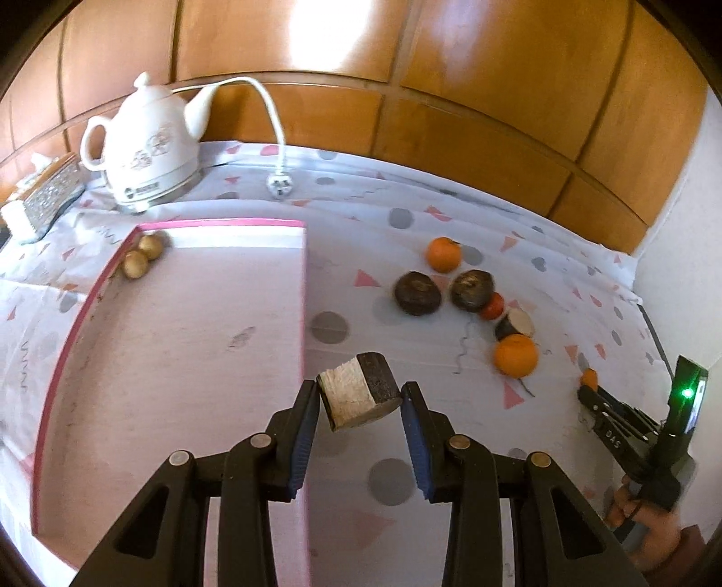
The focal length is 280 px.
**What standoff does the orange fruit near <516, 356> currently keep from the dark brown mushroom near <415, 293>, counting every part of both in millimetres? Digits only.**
62

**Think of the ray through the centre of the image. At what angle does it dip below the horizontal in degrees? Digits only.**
45

